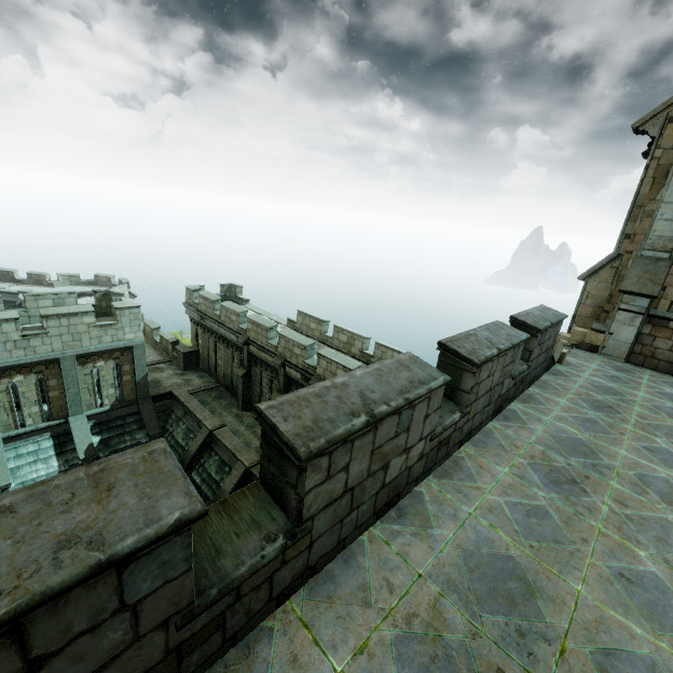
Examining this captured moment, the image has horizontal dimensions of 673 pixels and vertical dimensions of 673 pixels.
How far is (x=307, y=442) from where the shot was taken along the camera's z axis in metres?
2.70

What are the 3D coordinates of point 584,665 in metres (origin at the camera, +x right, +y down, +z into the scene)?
(2.10, 2.80, 2.89)

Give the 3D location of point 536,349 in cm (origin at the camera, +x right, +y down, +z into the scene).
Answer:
(435, 31, 748)

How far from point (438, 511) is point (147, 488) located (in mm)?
3542

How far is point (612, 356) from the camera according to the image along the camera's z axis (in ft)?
36.4

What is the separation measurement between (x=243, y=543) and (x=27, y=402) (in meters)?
19.6

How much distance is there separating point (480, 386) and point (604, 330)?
868cm

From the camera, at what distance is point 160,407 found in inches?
826

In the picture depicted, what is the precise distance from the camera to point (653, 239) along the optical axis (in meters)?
10.3

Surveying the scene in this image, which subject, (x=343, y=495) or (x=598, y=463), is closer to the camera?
(x=343, y=495)

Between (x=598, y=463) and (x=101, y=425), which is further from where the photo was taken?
(x=101, y=425)

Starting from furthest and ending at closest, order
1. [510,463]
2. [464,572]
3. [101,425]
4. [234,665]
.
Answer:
[101,425] > [510,463] > [464,572] > [234,665]

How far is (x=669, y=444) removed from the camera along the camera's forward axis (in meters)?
6.45

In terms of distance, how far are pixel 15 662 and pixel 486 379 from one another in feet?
18.3

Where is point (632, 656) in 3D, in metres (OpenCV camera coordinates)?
(2.61, 2.82, 3.00)

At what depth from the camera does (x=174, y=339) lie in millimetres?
26401

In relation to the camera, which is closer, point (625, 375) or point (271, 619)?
point (271, 619)

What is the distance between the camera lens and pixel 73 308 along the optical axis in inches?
653

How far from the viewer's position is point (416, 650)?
9.40 ft

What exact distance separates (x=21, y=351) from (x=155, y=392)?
691 centimetres

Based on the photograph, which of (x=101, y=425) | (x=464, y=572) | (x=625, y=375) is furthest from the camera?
(x=101, y=425)

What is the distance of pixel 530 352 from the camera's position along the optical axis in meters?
7.37

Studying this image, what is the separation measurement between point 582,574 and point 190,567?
4.07 m
